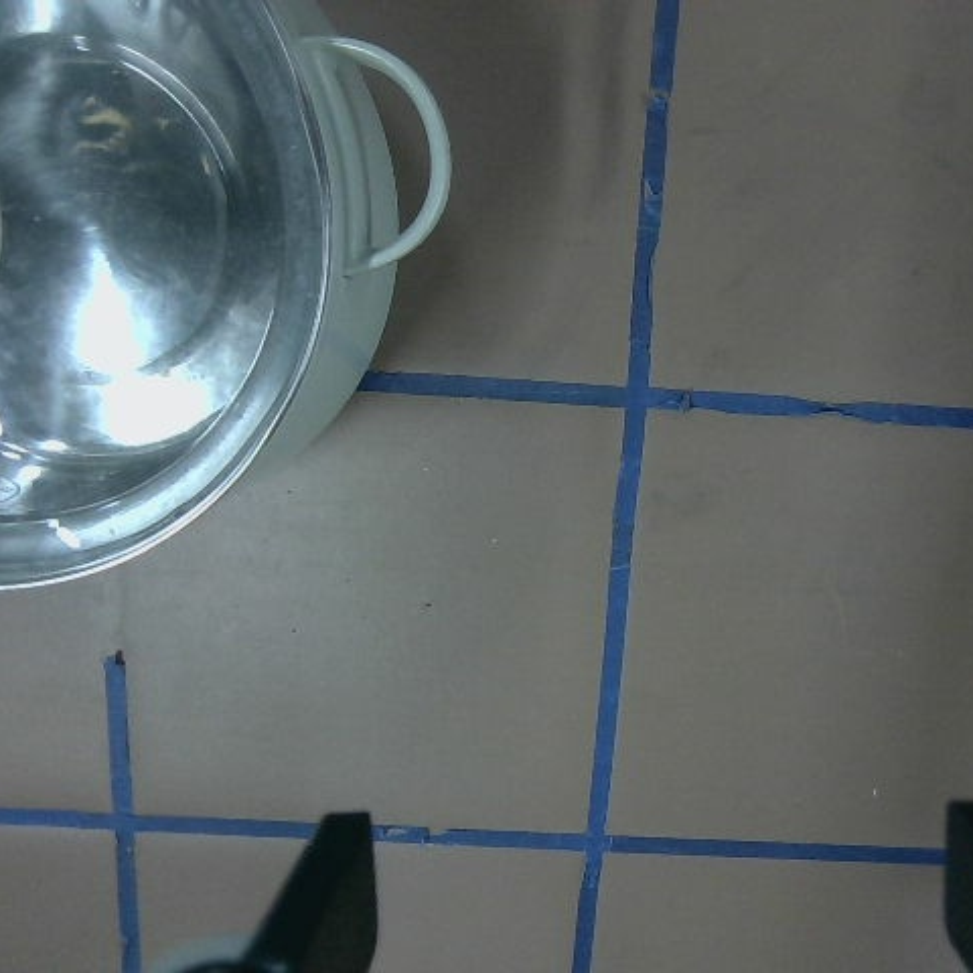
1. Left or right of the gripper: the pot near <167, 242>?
left
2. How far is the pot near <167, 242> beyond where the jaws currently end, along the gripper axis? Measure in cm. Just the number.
22.5
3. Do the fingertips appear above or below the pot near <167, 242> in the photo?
below
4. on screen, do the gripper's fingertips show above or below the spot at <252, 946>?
above
